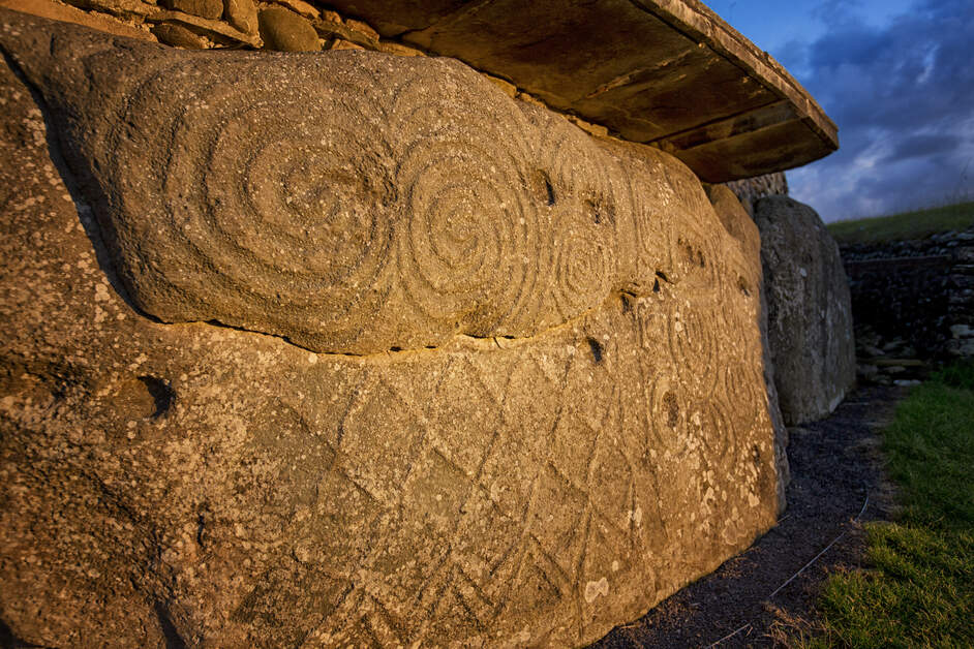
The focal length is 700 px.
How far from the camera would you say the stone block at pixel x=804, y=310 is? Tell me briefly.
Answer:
3.89 m, roughly.
